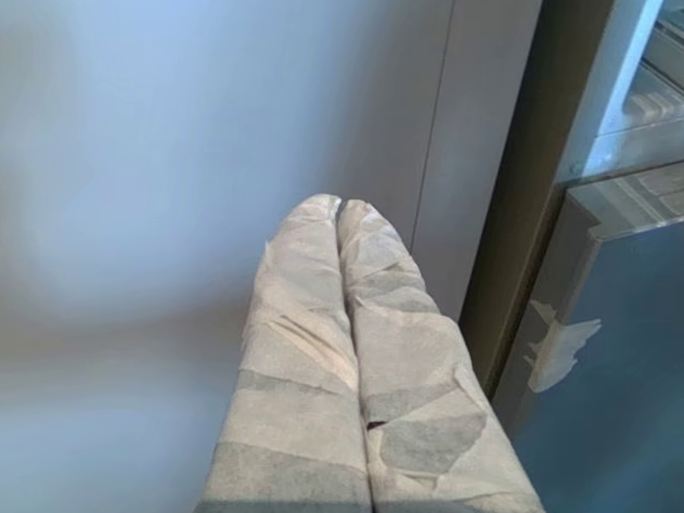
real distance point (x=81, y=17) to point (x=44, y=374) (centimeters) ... 28.6
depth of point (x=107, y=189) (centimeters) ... 42.4
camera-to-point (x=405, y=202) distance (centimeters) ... 54.7
